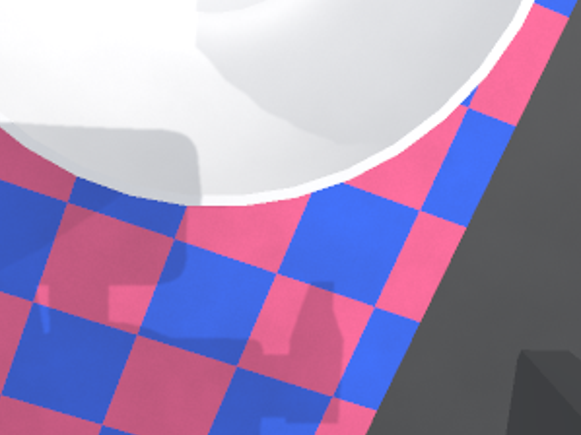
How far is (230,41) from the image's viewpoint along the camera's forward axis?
23.4cm

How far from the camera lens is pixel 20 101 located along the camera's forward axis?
199mm

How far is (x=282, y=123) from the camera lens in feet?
0.74

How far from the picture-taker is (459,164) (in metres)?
0.26

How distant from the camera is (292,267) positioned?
10.41 inches

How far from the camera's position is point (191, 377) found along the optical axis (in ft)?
0.89
